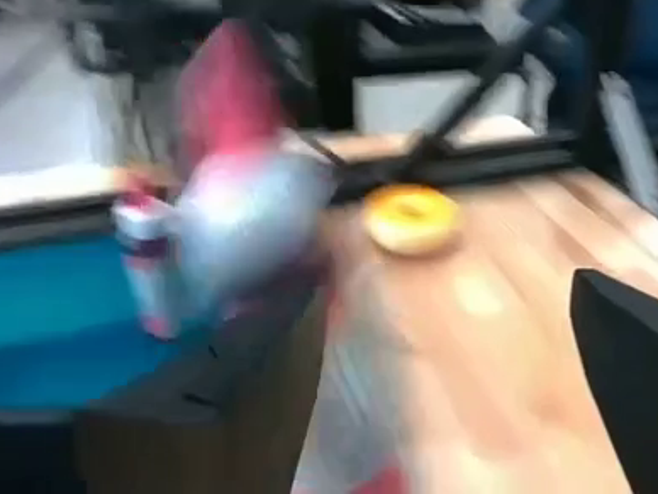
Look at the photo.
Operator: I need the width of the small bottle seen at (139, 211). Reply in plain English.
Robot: roughly 2.8 cm
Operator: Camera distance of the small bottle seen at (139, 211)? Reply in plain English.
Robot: 34.6 cm or so.
